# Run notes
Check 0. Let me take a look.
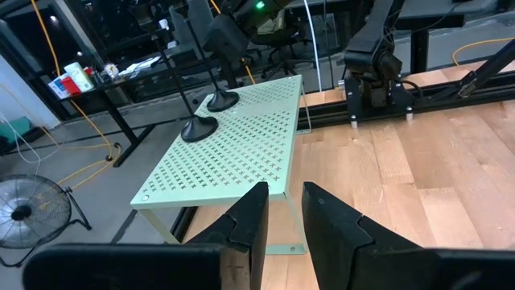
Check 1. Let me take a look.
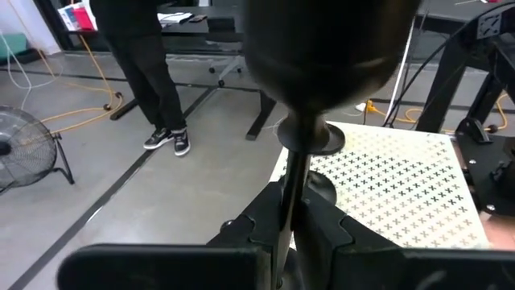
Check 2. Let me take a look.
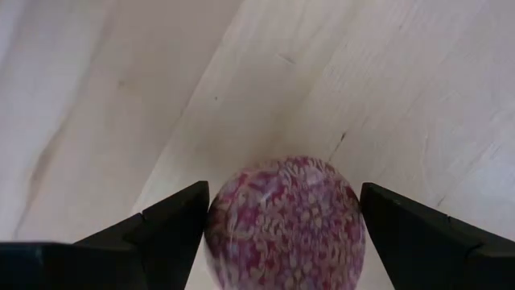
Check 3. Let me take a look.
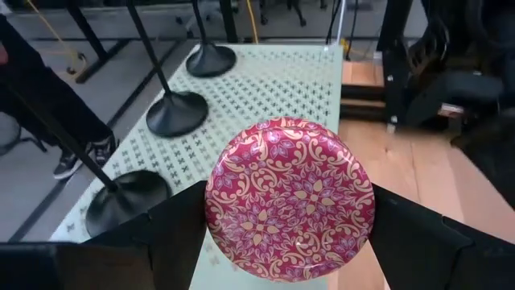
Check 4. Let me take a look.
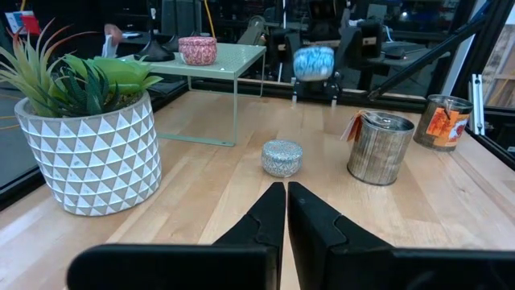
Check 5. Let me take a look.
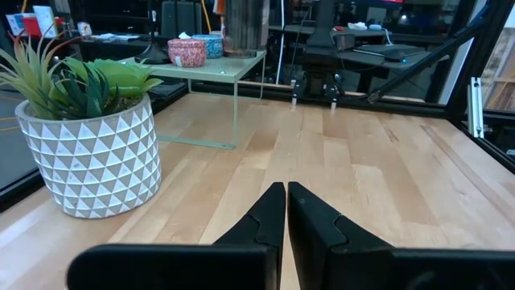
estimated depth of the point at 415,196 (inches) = 14.5
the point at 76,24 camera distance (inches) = 86.5
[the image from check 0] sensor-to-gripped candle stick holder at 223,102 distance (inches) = 19.9
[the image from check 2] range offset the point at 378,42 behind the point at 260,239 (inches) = 0.8
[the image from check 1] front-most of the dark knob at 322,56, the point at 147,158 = dark knob at 322,56
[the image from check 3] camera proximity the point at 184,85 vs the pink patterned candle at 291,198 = pink patterned candle at 291,198
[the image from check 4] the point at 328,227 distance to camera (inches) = 2.6
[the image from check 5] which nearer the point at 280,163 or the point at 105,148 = point at 105,148
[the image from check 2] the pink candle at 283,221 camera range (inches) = 3.8
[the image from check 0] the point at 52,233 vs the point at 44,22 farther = point at 44,22
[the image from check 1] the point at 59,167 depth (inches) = 73.2
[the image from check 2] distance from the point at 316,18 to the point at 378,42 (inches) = 1.2
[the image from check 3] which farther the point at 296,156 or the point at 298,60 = point at 298,60
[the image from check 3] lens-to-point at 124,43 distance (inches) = 105.0
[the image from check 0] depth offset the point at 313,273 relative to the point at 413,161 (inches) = -3.8
